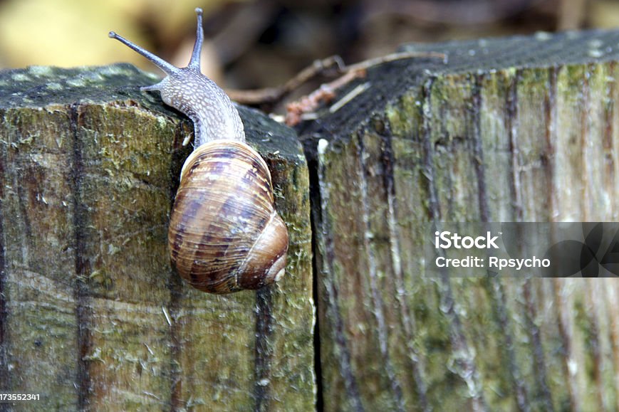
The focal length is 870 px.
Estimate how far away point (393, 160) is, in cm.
16.9
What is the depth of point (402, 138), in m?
0.169
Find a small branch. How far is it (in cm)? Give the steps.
Position in the image: (334, 85)
Opposite edges: (288, 106), (445, 53)
Size in pixels = √((445 − 288)² + (106 − 53)²) = 166 px
True size ≈ 3.8 cm
Distance from the camera = focal length × true size ÷ size in pixels = 870 × 3.8 ÷ 166 = 19.9 cm
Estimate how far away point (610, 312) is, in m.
0.179
